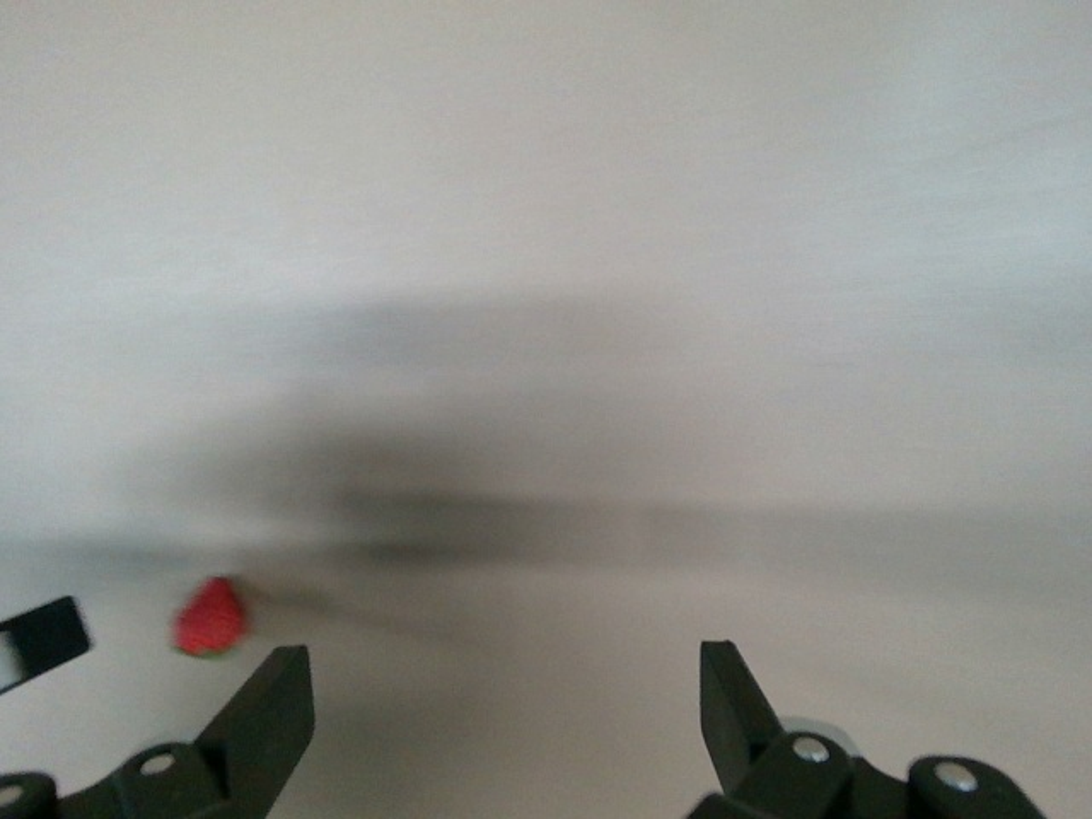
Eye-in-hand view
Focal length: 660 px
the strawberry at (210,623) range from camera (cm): 29.3
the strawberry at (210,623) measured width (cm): 3.4
